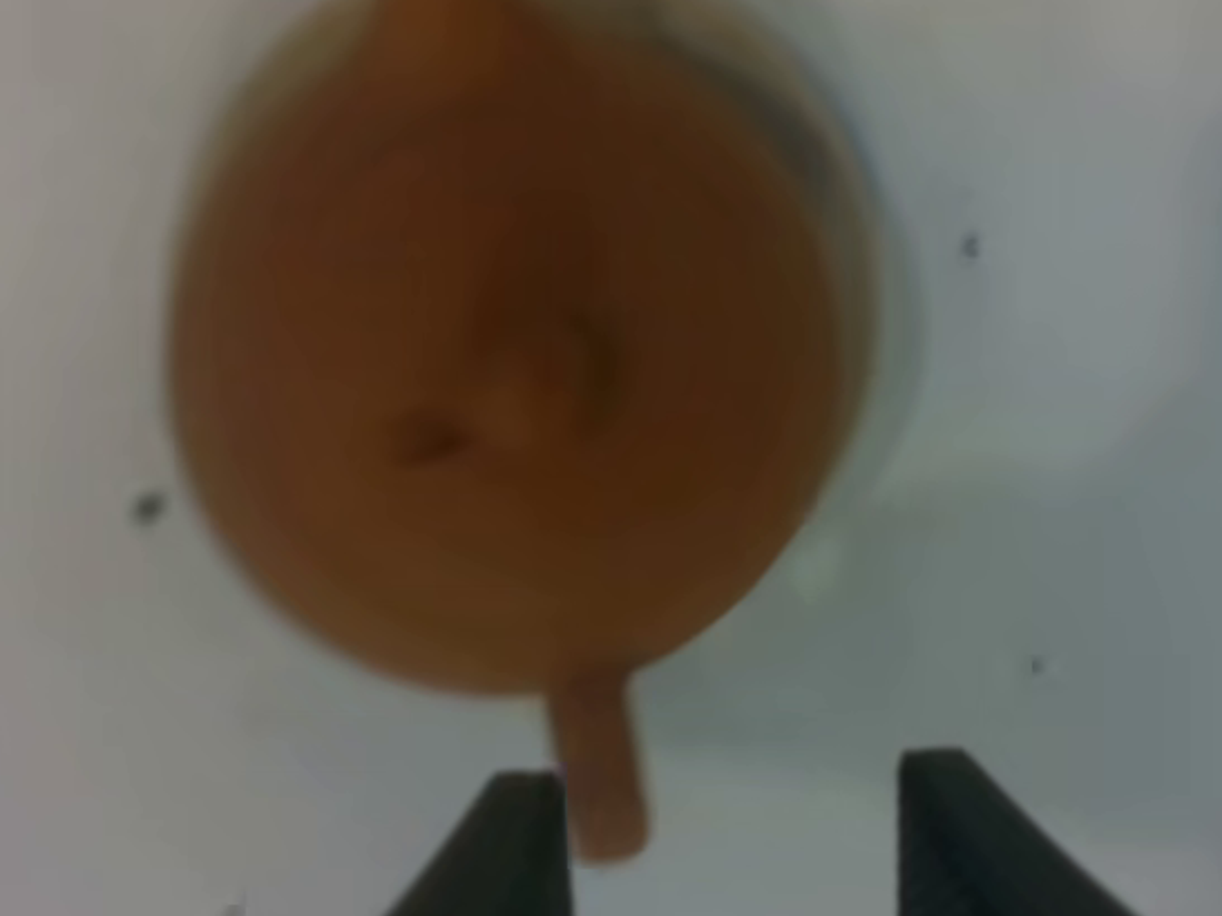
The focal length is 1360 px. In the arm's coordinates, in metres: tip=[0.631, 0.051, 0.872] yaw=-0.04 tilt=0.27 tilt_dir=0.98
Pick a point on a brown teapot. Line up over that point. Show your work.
Brown teapot: pixel (508, 374)
Where the gripper would land: (620, 632)
Error right in the picture ≈ -0.014 m
Error up in the picture ≈ 0.034 m
Picture right, in the arm's axes = (cos(yaw), sin(yaw)) = (cos(-0.04), sin(-0.04)) = (0.999, -0.040)
Picture up, in the arm's axes = (-sin(yaw), cos(yaw)) = (0.040, 0.999)
Move = error right · picture right + error up · picture up = -0.014 · (0.999, -0.040) + 0.034 · (0.040, 0.999) = (-0.013, 0.035) m
New position = tip + move = (0.631, 0.051) + (-0.013, 0.035) = (0.618, 0.086) m
Length of the move = √((-0.013)² + 0.035²) = 0.037 m
Lined up already (within 0.02 m)? 0.037 ≥ 0.02, so no
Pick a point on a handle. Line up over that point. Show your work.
Handle: pixel (593, 731)
Where the gripper would land: (620, 632)
Error right in the picture ≈ -0.002 m
Error up in the picture ≈ -0.015 m
Picture right, in the arm's axes = (cos(yaw), sin(yaw)) = (cos(-0.04), sin(-0.04)) = (0.999, -0.040)
Picture up, in the arm's axes = (-sin(yaw), cos(yaw)) = (0.040, 0.999)
Move = error right · picture right + error up · picture up = -0.002 · (0.999, -0.040) + (-0.015) · (0.040, 0.999) = (-0.003, -0.015) m
New position = tip + move = (0.631, 0.051) + (-0.003, -0.015) = (0.628, 0.036) m
Length of the move = √((-0.003)² + (-0.015)²) = 0.015 m
Lined up already (within 0.02 m)? 0.015 < 0.02, so yes
